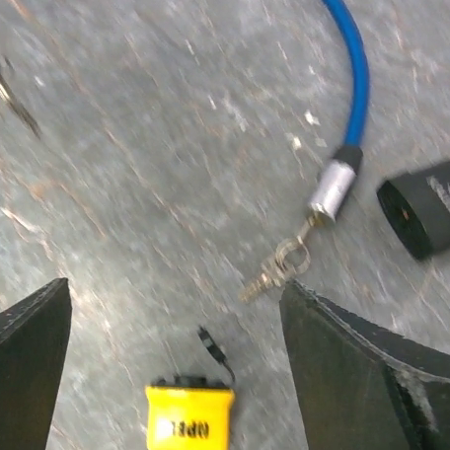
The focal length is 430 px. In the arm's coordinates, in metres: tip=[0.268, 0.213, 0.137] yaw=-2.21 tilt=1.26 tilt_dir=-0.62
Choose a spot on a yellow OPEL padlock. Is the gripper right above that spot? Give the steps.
Yellow OPEL padlock: at (189, 400)
Where the gripper would land: (192, 339)
Gap right in the image: about -0.001 m
Gap up in the image: about -0.038 m
Image right, in the arm's axes = (cos(yaw), sin(yaw)) = (cos(-2.21), sin(-2.21)) = (-0.597, -0.803)
Image up, in the arm's axes = (-sin(yaw), cos(yaw)) = (0.803, -0.597)
Move = gap right * image right + gap up * image up = -0.001 * (-0.597, -0.803) + (-0.038) * (0.803, -0.597) = (-0.030, 0.023) m
New position = tip + move = (0.268, 0.213) + (-0.030, 0.023) = (0.238, 0.236) m
Length of the move = sqrt((-0.030)^2 + 0.023^2) = 0.038 m
Lined up (within 0.02 m)? 0.038 >= 0.02, so no
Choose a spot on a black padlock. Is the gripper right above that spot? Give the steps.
Black padlock: at (436, 209)
Where the gripper would land: (192, 339)
Gap right in the image: about 0.152 m
Gap up in the image: about 0.071 m
Image right, in the arm's axes = (cos(yaw), sin(yaw)) = (cos(-2.21), sin(-2.21)) = (-0.597, -0.803)
Image up, in the arm's axes = (-sin(yaw), cos(yaw)) = (0.803, -0.597)
Move = gap right * image right + gap up * image up = 0.152 * (-0.597, -0.803) + 0.071 * (0.803, -0.597) = (-0.034, -0.164) m
New position = tip + move = (0.268, 0.213) + (-0.034, -0.164) = (0.234, 0.049) m
Length of the move = sqrt((-0.034)^2 + (-0.164)^2) = 0.167 m
Lined up (within 0.02 m)? 0.167 >= 0.02, so no
